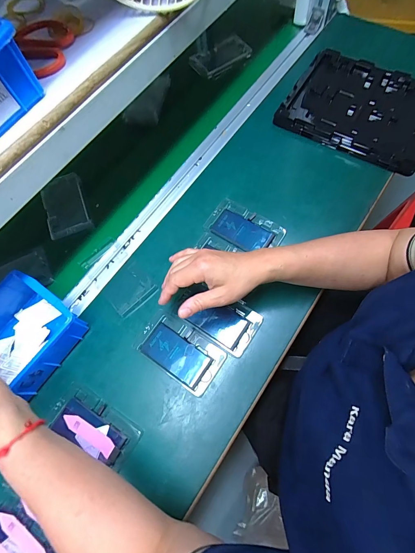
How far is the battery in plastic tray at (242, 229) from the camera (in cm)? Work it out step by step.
Endpoints: (204, 229), (286, 230)
True size: about 14.0 cm
Size in the image = sqrt((286 - 204)^2 + (230 - 229)^2) = 82 px
Focal length: about 290 px
Distance = focal length * true size / size in the image = 290 * 14.0 / 82 = 49.5 cm
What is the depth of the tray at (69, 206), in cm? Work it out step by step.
Endpoints: (56, 178), (72, 234)
True size: about 10.7 cm
Size in the image = sqrt((72 - 56)^2 + (234 - 178)^2) = 58 px
Distance = focal length * true size / size in the image = 290 * 10.7 / 58 = 53.5 cm
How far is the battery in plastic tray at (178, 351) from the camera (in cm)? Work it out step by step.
Endpoints: (153, 327), (215, 376)
True size: about 11.8 cm
Size in the image = sqrt((215 - 153)^2 + (376 - 327)^2) = 79 px
Distance = focal length * true size / size in the image = 290 * 11.8 / 79 = 43.3 cm
